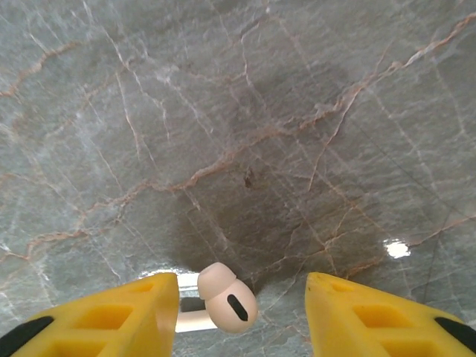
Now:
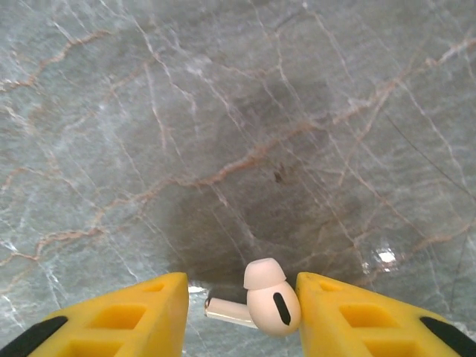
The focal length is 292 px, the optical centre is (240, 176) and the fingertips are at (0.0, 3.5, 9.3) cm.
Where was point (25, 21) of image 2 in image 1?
[3, 33]
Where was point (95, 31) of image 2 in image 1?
[68, 42]
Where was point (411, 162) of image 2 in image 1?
[380, 167]
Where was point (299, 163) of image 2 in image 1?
[268, 169]
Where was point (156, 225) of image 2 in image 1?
[135, 228]
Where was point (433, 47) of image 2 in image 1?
[399, 50]
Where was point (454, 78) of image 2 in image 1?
[421, 81]
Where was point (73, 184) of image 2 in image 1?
[56, 189]
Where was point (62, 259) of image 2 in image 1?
[50, 259]
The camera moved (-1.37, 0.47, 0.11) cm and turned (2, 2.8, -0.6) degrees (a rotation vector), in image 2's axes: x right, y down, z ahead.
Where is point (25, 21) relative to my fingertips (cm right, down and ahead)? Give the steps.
In image 1: (3, 33)
Lens distortion: small
Corrected for the turn = (3, 33) rotated by (-2, -2.8, 0.6) degrees = (-16, 37)
Shift in x = -16 - 25 = -41 px
Pixels from centre = -16 - 240 = -256 px
Depth = (focal length * move right - pixels from centre * move ahead) / shift = (292 * (-1.37) - (-256) * 0.11) / (-41) = (-400.04 - (-28.16)) / (-41) = -371.88 / (-41) = 9.1 cm
Right of the camera = (x - centre x) * depth / focal length = (25 - 240) * 9.1 / 292 = -6.7 cm
Down from the camera = (y - centre y) * depth / focal length = (21 - 176) * 9.1 / 292 = -4.8 cm
Offset = (right, down, depth) - fingertips = (-6.7, -4.8, 9.1) - (0.0, 3.5, 9.3) = (-6.7, -8.3, -0.2) cm
Would closing now pinch that exact spot? no
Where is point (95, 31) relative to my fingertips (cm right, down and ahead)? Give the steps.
In image 1: (68, 42)
Lens distortion: small
Corrected for the turn = (68, 42) rotated by (-2, -2.8, 0.6) degrees = (53, 48)
Shift in x = 53 - 95 = -42 px
Pixels from centre = 53 - 240 = -187 px
Depth = (focal length * move right - pixels from centre * move ahead) / shift = (292 * (-1.37) - (-187) * 0.11) / (-42) = (-400.04 - (-20.57)) / (-42) = -379.47 / (-42) = 9.0 cm
Right of the camera = (x - centre x) * depth / focal length = (95 - 240) * 9.0 / 292 = -4.5 cm
Down from the camera = (y - centre y) * depth / focal length = (31 - 176) * 9.0 / 292 = -4.5 cm
Offset = (right, down, depth) - fingertips = (-4.5, -4.5, 9.0) - (0.0, 3.5, 9.3) = (-4.5, -8.0, -0.3) cm
Would closing now pinch that exact spot? no
